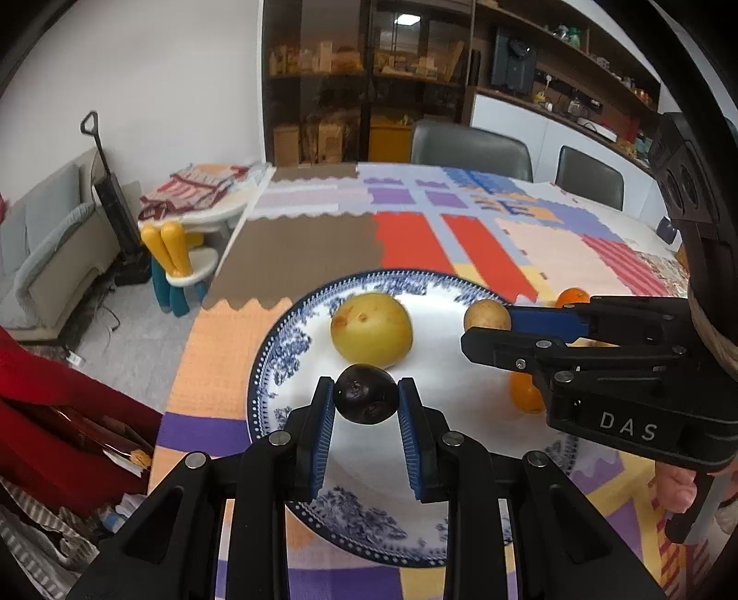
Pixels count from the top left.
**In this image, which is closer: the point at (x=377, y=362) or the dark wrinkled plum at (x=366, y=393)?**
The dark wrinkled plum at (x=366, y=393)

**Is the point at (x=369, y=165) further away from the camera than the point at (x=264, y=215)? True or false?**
True

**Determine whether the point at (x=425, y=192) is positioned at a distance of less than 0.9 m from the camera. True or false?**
True

